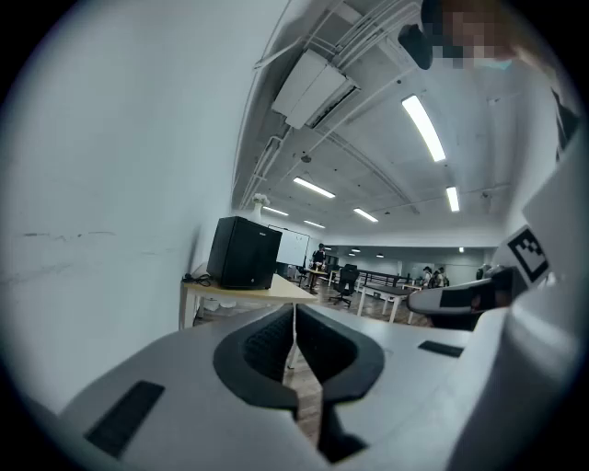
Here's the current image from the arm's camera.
Input: Could you tell me how far apart the surface at (404, 176) and the fridge seen at (242, 254) really are?
Output: 13.7 feet
Input: Can you tell how far the fridge seen at (242, 254) is from the camera?
Output: 3.0 feet
Input: I'm checking: the surface at (305, 315) further than 0.6 feet from the camera?
Output: no
Input: Which one's further back, the surface at (338, 129) or the surface at (261, 137)?
Output: the surface at (261, 137)
Input: What's the camera depth reading for the surface at (404, 176)?
Output: 9.6 feet
Input: Camera-to-surface at (286, 204) range?
Output: 17.9 feet
Input: What's the 3D distance the surface at (338, 129) to the surface at (261, 137)?
Output: 5.8 feet
